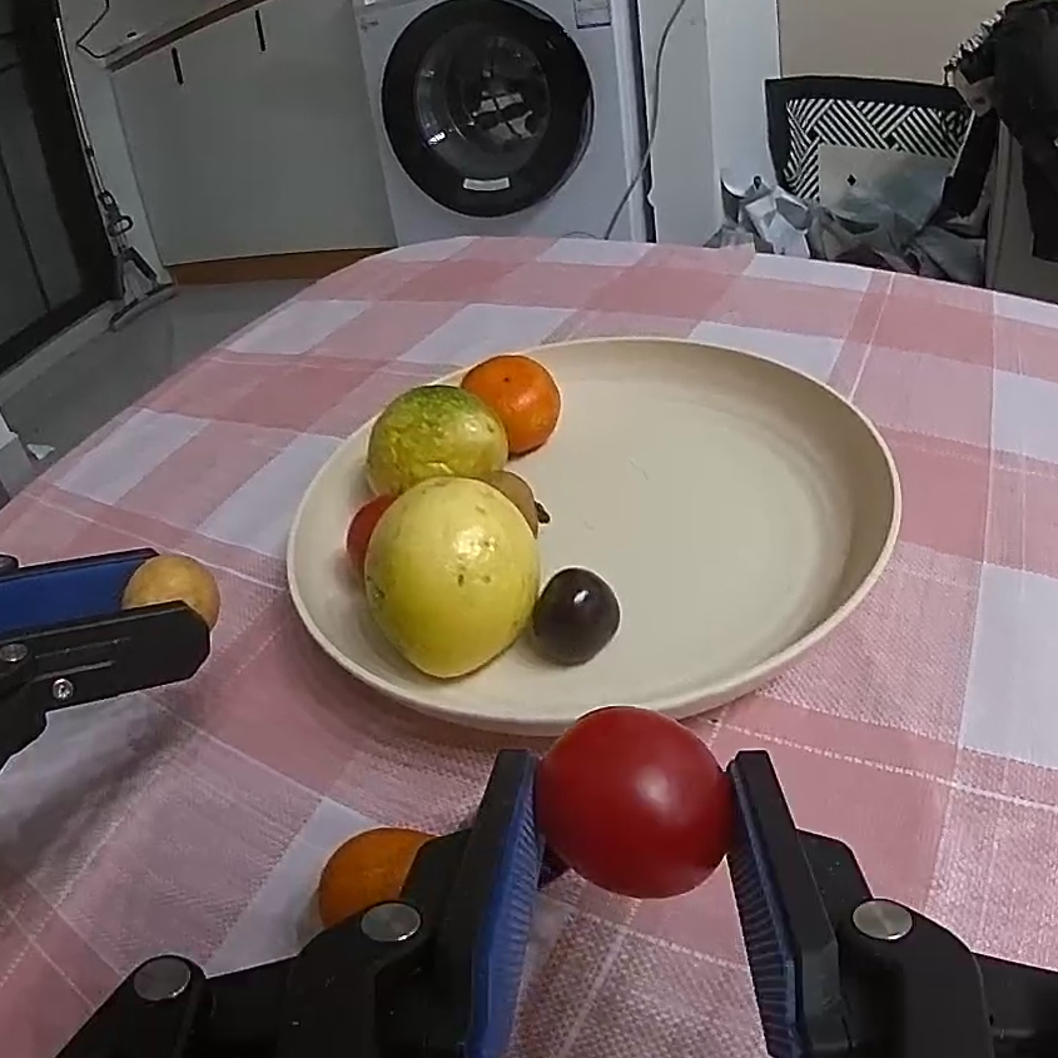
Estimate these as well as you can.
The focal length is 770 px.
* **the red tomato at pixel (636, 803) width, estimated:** 3.2 centimeters.
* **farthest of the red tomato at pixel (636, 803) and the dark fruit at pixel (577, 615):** The dark fruit.
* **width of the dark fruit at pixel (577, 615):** 2.4 centimeters.
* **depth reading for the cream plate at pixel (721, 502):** 27.1 centimeters.
